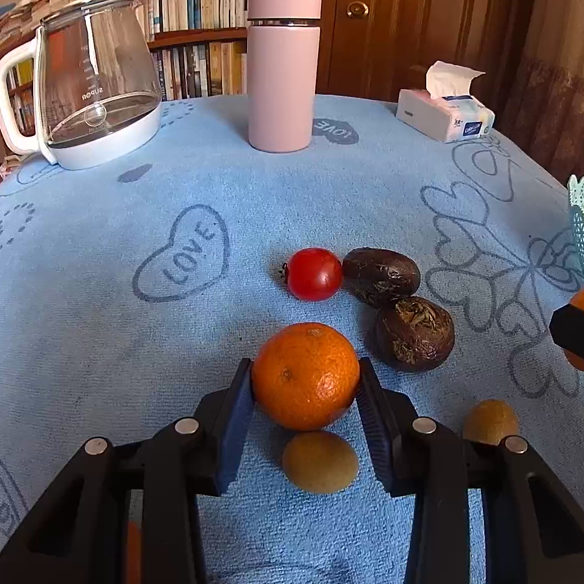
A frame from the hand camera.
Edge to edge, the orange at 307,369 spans 0.039 m.
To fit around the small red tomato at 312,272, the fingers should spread 0.029 m.
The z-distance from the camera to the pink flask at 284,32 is 0.195 m.
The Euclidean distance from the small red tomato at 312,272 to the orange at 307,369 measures 0.064 m.
